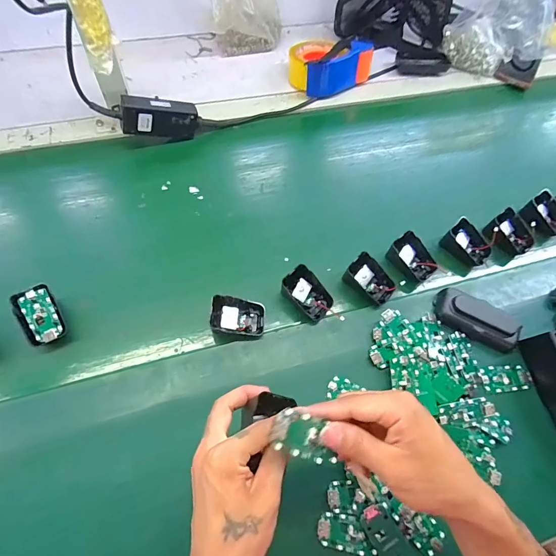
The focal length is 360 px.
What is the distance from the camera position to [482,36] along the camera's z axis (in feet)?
2.409

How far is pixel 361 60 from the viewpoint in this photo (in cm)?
66.6

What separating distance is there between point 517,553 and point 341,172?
0.524 m

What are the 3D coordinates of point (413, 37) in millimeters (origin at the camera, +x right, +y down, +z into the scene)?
(311, -551, 821)

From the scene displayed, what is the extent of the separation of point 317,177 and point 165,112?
26.4cm

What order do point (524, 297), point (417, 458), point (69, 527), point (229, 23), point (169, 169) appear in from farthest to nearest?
1. point (229, 23)
2. point (169, 169)
3. point (524, 297)
4. point (69, 527)
5. point (417, 458)

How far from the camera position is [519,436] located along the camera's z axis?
1.391ft

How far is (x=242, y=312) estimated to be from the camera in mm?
460

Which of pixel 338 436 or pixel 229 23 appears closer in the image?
pixel 338 436

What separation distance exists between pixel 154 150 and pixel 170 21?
0.358m

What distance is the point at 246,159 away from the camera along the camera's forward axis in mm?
608

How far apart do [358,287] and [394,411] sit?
232mm

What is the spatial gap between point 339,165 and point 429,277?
249 mm

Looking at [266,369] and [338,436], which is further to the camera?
[266,369]

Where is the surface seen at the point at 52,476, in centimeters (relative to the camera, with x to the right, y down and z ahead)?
(-22.9, 20.2, 36.4)

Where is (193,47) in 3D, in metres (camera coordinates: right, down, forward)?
(-0.178, -0.484, 0.752)

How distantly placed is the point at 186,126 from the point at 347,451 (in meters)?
0.539

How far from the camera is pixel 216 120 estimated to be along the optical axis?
62.5cm

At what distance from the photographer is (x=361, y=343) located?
47.2cm

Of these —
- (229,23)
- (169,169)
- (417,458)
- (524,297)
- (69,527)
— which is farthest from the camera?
(229,23)

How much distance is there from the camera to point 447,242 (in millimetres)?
540

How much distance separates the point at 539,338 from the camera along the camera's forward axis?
1.447 ft
